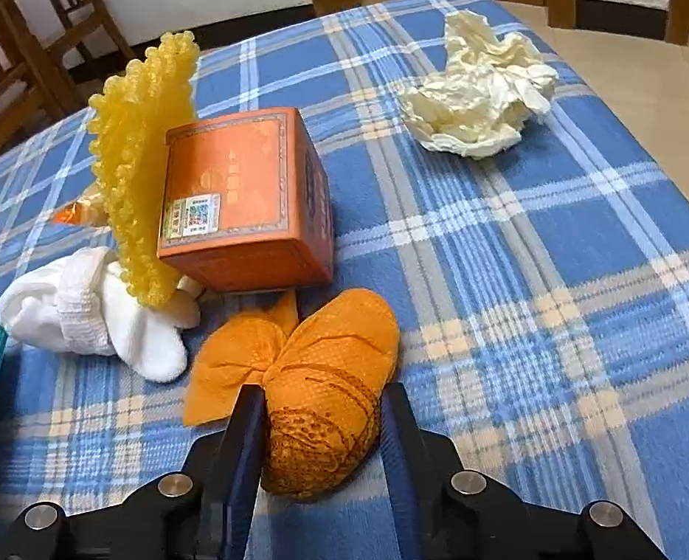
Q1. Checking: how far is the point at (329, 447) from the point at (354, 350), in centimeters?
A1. approx. 2.6 centimeters

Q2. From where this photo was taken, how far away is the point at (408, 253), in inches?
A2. approx. 6.3 inches

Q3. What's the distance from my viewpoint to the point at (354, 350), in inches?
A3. approx. 4.6 inches

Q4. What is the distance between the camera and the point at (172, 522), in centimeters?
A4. approx. 6.6 centimeters

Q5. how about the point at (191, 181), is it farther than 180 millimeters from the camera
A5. nope

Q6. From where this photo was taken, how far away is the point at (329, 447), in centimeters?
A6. approx. 10.3 centimeters

